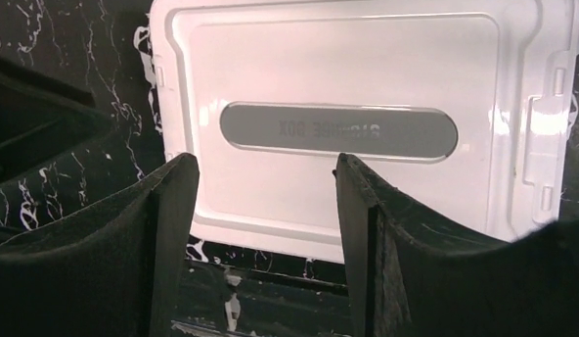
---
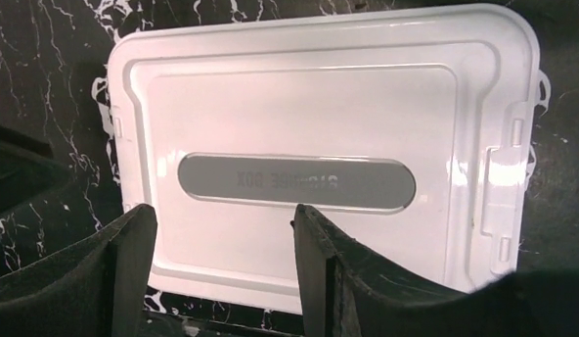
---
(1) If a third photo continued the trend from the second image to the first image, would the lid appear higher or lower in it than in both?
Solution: higher
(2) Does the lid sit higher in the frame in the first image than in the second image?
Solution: yes
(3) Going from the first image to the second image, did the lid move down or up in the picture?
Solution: down
